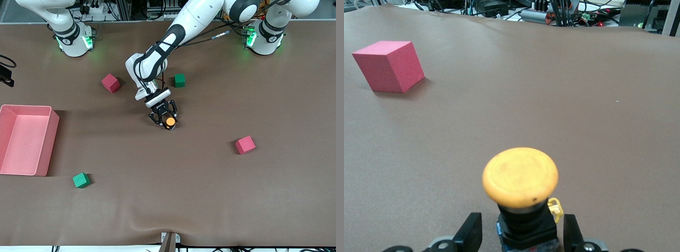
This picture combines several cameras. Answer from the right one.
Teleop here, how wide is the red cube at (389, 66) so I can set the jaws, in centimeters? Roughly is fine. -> It's about 8 cm across.
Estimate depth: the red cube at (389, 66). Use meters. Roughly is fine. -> Roughly 0.33 m.
